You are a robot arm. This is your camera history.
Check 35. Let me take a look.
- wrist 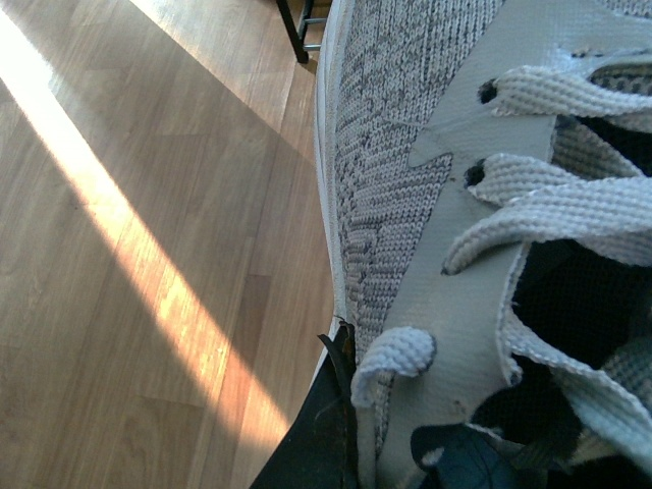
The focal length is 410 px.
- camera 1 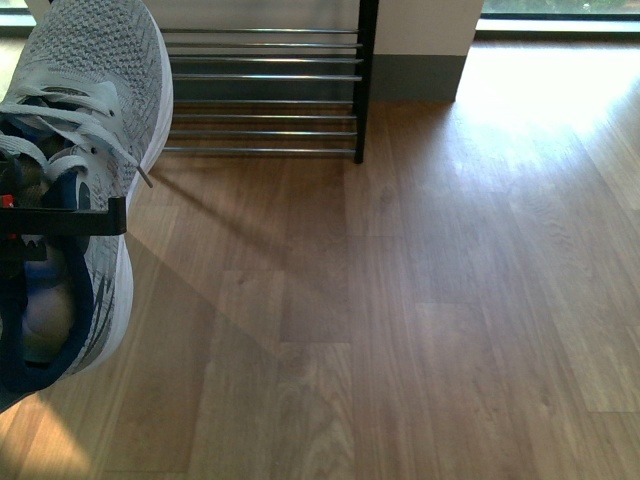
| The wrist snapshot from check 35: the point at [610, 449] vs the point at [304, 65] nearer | the point at [610, 449] |
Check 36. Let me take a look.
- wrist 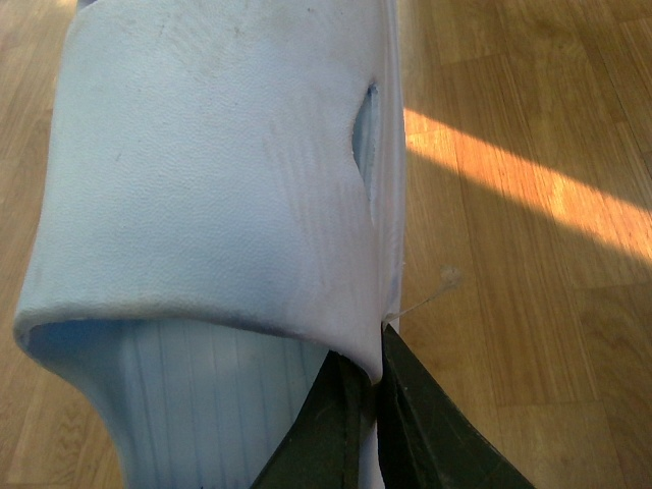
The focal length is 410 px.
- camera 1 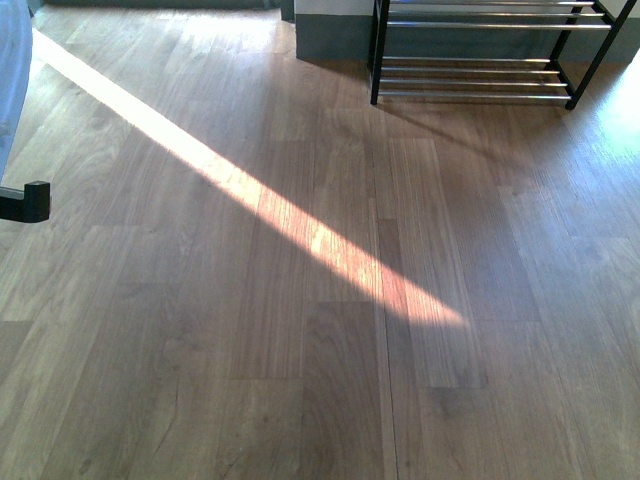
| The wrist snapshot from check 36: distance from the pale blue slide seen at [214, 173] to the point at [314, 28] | 3.9 centimetres |
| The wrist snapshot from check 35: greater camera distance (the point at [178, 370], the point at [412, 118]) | the point at [178, 370] |
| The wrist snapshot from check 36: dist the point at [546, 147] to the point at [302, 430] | 48.5 centimetres |
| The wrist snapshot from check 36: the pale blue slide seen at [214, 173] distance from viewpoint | 6.9 centimetres |
